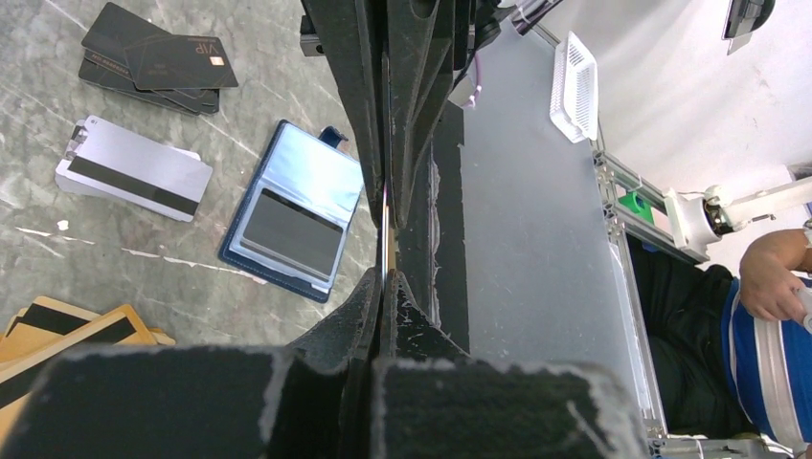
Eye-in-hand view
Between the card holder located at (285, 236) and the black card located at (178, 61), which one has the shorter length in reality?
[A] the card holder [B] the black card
[B]
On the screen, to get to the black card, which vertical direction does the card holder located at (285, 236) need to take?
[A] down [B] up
[B]
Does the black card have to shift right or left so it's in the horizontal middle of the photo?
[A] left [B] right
[B]
